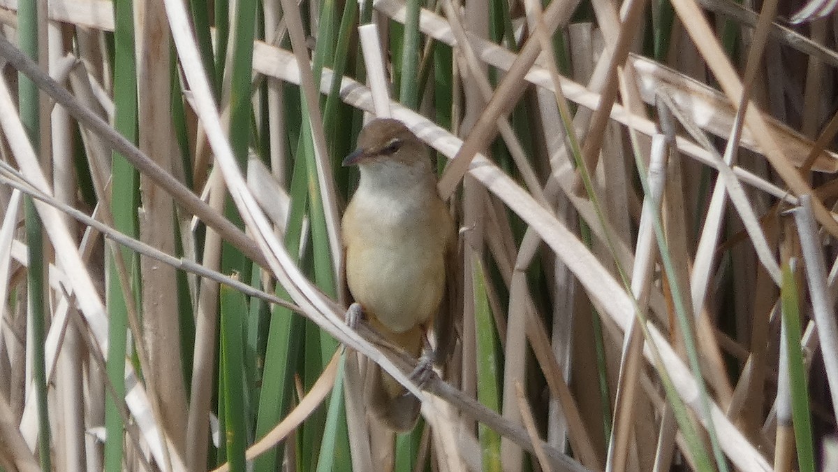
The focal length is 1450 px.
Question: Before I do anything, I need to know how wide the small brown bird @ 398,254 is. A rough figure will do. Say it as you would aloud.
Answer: five centimetres

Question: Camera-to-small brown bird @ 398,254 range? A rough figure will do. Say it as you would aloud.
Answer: seventy-one centimetres

